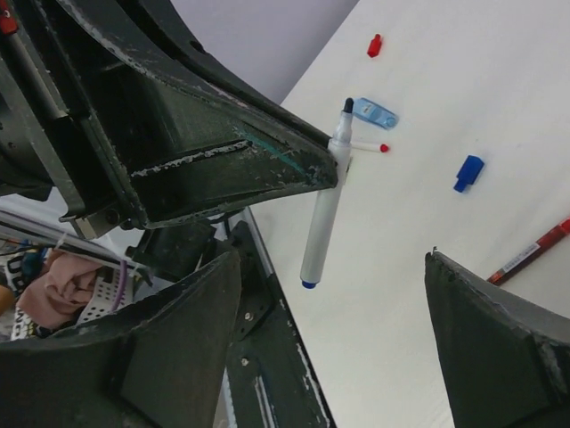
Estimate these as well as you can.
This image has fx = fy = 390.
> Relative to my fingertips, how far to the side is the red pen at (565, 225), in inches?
right 6.3 inches
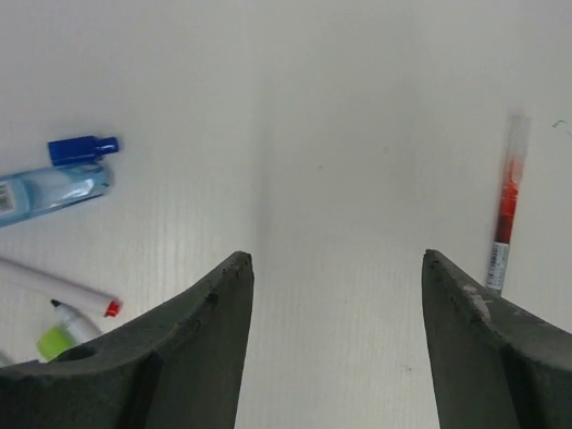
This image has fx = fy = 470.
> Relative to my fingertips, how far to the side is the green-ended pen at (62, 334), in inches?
left 5.9 inches
